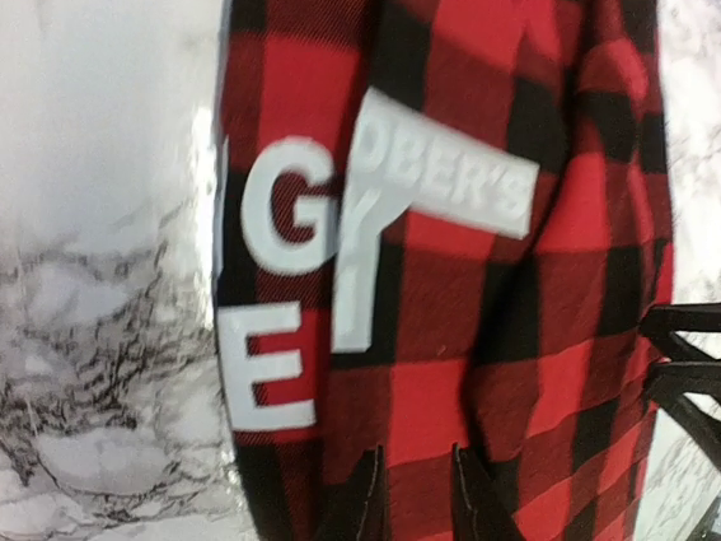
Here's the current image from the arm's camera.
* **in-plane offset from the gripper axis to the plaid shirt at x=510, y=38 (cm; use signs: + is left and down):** (-3.5, -9.6)
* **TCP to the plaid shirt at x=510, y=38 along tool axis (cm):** 10.5
